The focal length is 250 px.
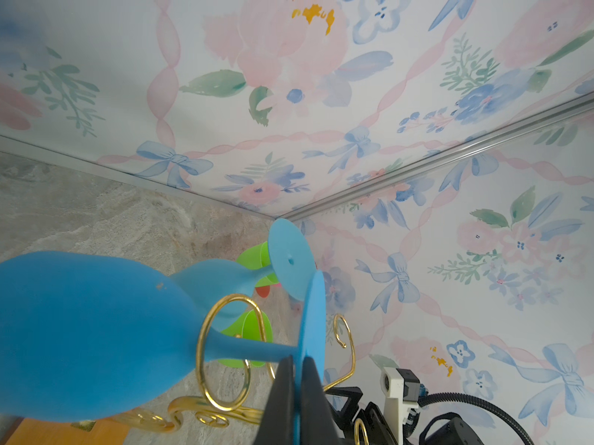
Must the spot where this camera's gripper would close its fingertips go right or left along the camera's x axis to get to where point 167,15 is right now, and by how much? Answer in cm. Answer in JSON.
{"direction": "left", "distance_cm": 13.5}

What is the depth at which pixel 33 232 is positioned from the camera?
32.9 centimetres

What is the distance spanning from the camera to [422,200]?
76.2 cm

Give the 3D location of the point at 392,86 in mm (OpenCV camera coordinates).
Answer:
(168, -223, 447)

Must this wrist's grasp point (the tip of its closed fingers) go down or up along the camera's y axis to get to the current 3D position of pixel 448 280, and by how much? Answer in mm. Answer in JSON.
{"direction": "down", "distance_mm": 100}

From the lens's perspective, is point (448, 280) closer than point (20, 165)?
No

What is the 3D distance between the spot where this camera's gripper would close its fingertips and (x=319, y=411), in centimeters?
2.9

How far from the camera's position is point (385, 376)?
1.242 ft

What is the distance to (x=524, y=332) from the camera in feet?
1.99

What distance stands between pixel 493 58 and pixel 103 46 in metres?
0.58

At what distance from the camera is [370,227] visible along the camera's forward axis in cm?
82.5

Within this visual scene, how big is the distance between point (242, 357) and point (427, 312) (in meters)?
0.75

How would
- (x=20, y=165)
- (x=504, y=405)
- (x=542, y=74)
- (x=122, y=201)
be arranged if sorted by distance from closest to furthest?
(x=20, y=165)
(x=122, y=201)
(x=542, y=74)
(x=504, y=405)

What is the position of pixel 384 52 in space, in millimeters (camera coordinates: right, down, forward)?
(129, -235, 377)

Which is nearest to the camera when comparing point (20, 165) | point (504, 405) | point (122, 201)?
point (20, 165)

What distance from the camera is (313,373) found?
81mm

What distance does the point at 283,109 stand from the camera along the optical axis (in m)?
0.44

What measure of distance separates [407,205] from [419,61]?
1.456ft

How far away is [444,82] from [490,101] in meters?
0.17

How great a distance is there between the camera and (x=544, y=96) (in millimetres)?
579

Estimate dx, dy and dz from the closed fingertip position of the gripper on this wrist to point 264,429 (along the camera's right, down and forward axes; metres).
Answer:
(-0.007, -0.005, -0.032)

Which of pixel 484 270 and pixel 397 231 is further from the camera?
pixel 397 231

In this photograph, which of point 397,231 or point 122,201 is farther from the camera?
point 397,231

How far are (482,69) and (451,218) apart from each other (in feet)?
1.24

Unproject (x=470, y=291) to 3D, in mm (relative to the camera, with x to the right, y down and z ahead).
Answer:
(467, 175, 671)

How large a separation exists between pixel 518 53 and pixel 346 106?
30.2cm

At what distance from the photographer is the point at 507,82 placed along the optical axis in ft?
1.65
